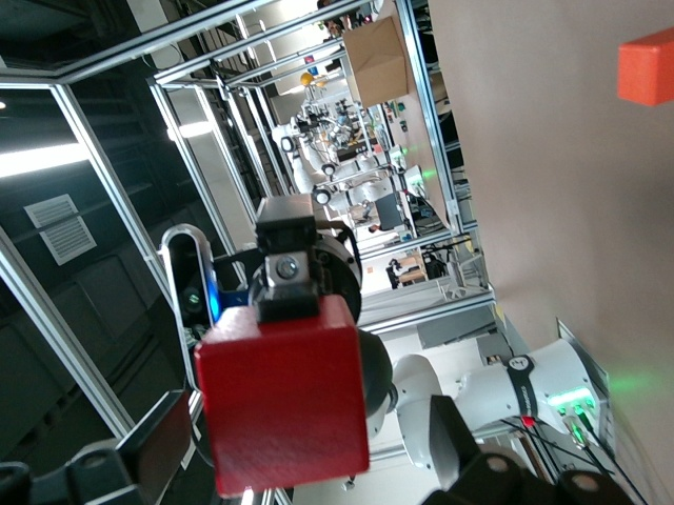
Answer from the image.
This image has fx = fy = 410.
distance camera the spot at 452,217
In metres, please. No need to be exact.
2.16 m or so.
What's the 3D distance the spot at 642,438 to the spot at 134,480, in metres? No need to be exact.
Roughly 0.81 m.
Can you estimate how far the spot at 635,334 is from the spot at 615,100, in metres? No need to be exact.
~0.33 m
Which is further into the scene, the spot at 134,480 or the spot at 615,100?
The spot at 615,100, by depth.
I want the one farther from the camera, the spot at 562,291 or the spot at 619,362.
The spot at 562,291 is the farther one.
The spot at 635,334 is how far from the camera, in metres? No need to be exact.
That's 0.59 m.
